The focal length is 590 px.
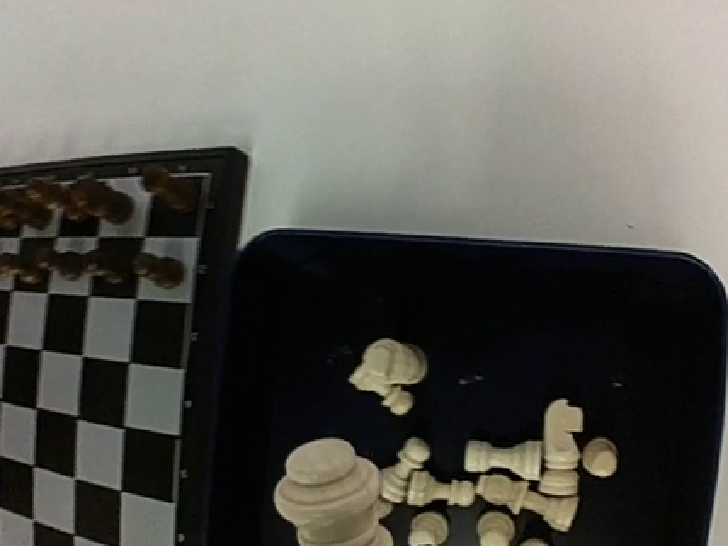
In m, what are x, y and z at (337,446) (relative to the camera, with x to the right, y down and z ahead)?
(-0.004, 0.027, 0.088)

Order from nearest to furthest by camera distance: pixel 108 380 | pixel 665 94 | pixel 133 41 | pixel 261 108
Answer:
pixel 665 94, pixel 108 380, pixel 261 108, pixel 133 41

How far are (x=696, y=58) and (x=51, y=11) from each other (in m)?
0.422

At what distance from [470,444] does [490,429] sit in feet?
0.046

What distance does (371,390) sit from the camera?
0.246 meters

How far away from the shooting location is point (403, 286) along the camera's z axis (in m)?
0.258

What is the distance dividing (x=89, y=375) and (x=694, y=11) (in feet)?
1.202

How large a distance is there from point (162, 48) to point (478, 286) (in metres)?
0.235

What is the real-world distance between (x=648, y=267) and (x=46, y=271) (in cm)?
29.7

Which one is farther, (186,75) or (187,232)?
(186,75)

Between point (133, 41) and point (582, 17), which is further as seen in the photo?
point (133, 41)

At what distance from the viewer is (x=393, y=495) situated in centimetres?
22.9

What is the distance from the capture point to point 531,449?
8.73 inches

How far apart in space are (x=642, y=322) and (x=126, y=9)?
14.01 inches

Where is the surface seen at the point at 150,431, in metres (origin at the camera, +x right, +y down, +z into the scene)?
(-0.103, 0.076, 0.262)

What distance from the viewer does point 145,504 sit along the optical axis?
0.256 meters

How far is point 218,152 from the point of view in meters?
0.280

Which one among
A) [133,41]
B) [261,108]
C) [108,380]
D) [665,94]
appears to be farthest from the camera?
[133,41]

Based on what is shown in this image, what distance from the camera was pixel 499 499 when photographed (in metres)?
0.221

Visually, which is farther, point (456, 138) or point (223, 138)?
point (223, 138)

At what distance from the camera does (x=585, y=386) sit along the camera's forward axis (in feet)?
0.759

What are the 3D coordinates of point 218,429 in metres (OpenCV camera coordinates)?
(-0.055, 0.059, 0.210)

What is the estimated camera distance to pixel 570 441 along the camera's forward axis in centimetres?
21.6
